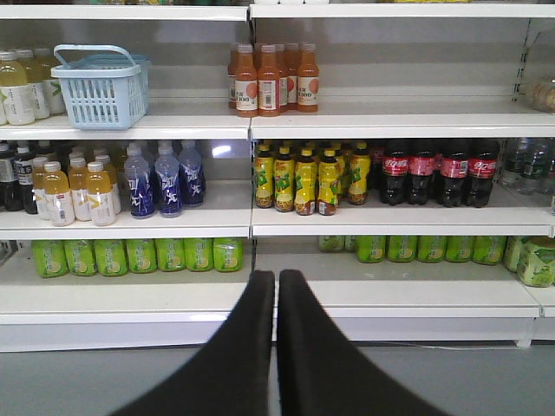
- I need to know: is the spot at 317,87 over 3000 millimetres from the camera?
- no
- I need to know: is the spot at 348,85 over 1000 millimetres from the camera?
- yes
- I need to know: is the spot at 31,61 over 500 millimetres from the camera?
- yes
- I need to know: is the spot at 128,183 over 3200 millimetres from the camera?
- no
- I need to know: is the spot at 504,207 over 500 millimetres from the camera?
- yes
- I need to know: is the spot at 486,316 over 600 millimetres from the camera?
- yes
